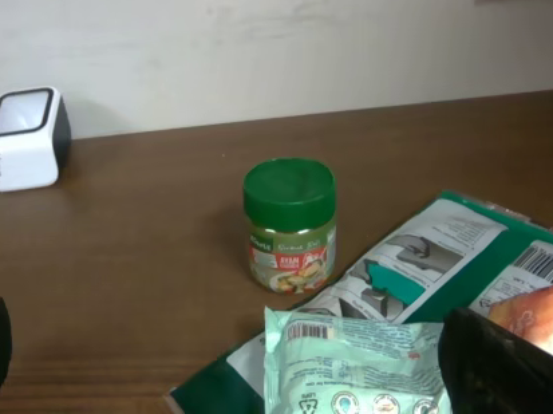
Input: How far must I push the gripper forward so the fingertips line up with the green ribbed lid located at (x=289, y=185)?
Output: 19.8 cm
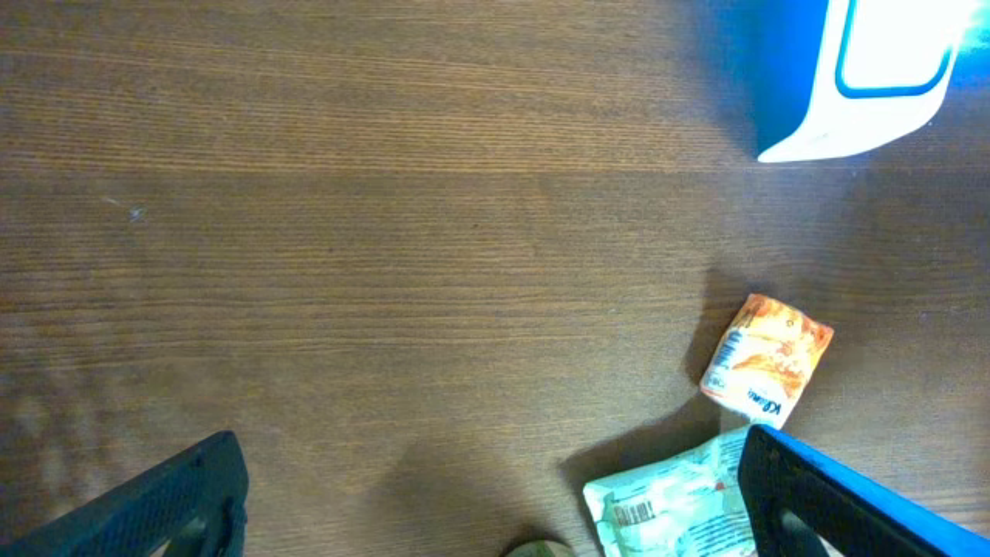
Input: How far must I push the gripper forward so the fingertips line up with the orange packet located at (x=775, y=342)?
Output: 19.7 cm
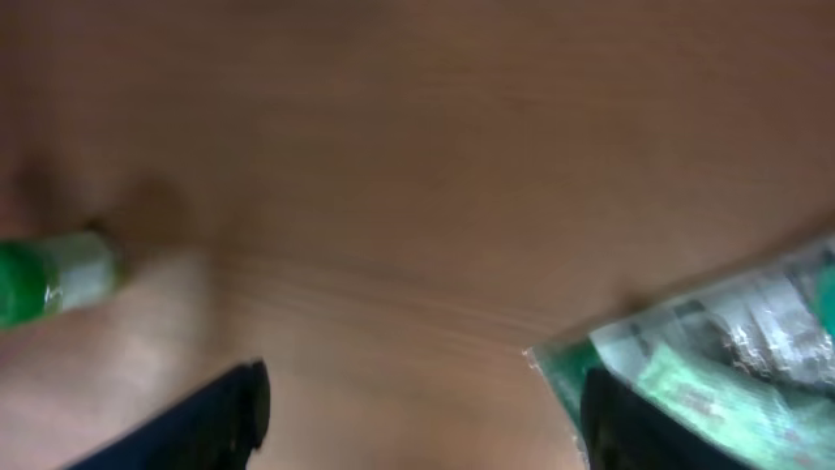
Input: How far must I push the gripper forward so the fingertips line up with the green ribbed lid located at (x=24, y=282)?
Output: 19.4 cm
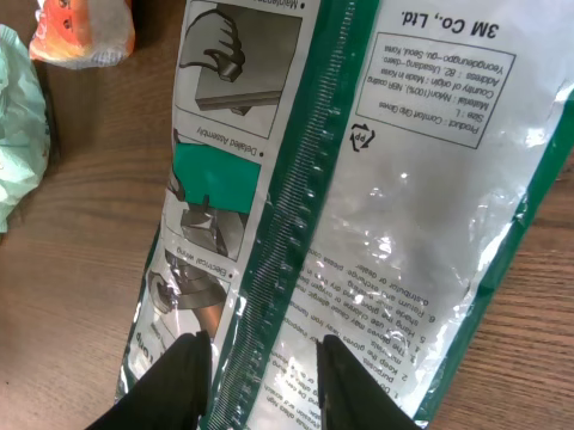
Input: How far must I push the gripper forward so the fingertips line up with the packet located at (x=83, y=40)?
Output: 10.0 cm
